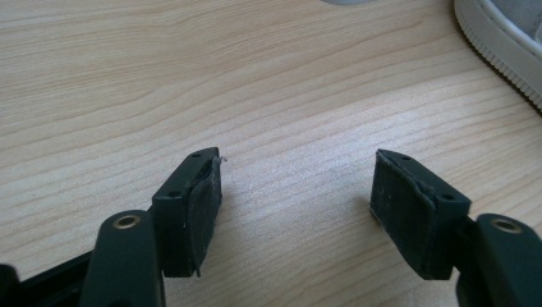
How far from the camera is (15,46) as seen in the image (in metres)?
0.151

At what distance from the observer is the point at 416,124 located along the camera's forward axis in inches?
5.00

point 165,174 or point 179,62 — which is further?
point 179,62

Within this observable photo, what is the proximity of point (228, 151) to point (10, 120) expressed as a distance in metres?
0.102

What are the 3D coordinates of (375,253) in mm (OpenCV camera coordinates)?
(37, 36, 98)

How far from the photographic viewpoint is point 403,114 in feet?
0.426

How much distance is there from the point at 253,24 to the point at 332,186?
10.8 centimetres

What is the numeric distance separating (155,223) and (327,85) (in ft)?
0.344

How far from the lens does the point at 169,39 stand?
155 mm

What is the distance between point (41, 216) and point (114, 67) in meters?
0.080

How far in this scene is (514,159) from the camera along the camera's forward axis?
11.8 cm

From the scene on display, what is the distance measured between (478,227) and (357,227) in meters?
0.046

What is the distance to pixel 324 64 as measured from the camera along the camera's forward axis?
0.479 feet

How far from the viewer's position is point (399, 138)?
123 mm

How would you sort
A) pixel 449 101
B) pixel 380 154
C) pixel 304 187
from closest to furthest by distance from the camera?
pixel 380 154, pixel 304 187, pixel 449 101

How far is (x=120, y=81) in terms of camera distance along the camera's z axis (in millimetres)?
139

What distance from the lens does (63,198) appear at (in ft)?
0.353

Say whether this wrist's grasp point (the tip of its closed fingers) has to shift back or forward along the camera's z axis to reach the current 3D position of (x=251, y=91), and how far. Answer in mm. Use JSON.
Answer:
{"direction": "forward", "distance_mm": 23}

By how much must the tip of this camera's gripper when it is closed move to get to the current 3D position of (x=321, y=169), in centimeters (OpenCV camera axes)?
(1.1, -0.1, 0.1)

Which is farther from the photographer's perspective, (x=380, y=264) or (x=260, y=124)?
(x=260, y=124)

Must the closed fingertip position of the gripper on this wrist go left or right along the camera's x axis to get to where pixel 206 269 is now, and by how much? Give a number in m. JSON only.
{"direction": "left", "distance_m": 0.032}

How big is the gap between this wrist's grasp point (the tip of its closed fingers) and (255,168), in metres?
0.016

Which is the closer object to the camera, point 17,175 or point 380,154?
point 380,154

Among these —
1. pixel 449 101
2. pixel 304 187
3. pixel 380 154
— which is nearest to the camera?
pixel 380 154

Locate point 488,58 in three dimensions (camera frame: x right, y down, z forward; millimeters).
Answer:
(114, -50, 143)

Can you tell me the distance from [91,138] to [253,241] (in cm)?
8.5

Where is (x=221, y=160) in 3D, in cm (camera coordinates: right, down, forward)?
(-2.1, 0.3, 11.7)
